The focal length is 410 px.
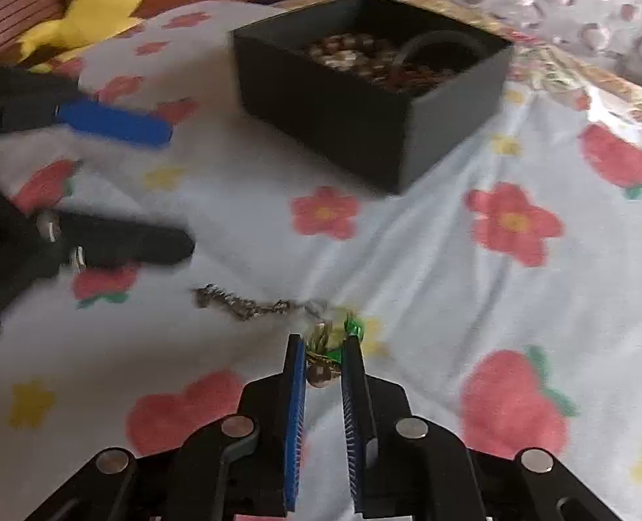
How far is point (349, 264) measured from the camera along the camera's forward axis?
0.584ft

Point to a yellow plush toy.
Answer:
(88, 16)

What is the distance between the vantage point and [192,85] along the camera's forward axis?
10.92 inches

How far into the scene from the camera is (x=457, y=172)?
216 millimetres

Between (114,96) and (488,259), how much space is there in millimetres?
294

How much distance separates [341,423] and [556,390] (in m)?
0.090

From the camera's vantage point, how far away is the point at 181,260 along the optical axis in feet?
0.440

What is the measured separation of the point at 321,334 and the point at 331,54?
0.196 m

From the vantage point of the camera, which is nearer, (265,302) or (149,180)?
(265,302)

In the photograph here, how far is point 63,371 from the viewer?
0.143m

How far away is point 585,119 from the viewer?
0.859 ft

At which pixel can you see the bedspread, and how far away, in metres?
[587, 319], 0.159 metres

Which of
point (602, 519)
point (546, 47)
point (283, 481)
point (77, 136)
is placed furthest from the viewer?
point (546, 47)

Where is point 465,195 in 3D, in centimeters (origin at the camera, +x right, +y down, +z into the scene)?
(7.7, -3.5, 20.5)

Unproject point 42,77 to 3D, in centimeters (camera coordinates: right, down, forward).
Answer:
(-14.2, -9.2, 15.4)

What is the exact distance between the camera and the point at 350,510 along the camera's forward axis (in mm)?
117

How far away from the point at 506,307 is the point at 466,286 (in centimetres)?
2.1

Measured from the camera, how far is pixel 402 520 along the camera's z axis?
0.374 feet

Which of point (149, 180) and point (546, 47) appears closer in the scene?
point (149, 180)
